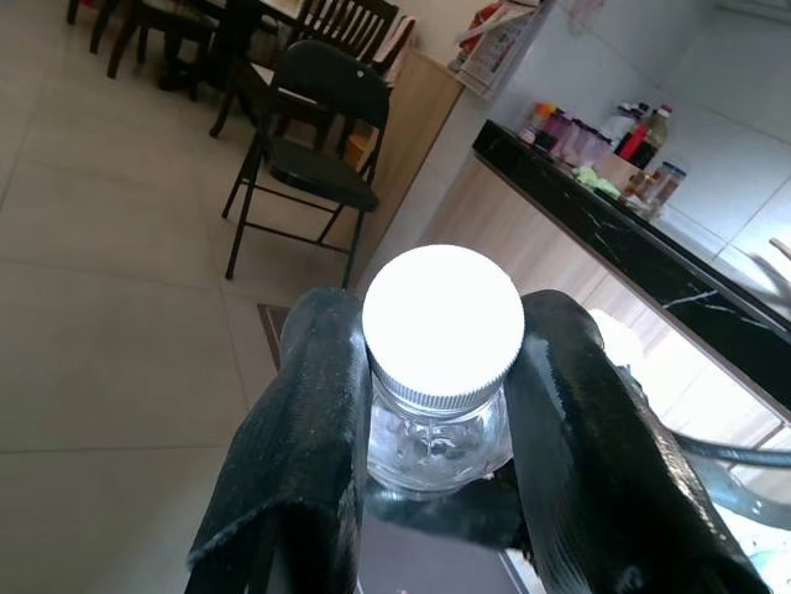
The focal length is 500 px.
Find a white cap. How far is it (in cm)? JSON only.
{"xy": [443, 316], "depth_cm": 8.3}
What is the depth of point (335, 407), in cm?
6.9
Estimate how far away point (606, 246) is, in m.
1.00
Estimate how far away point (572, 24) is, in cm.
121.5
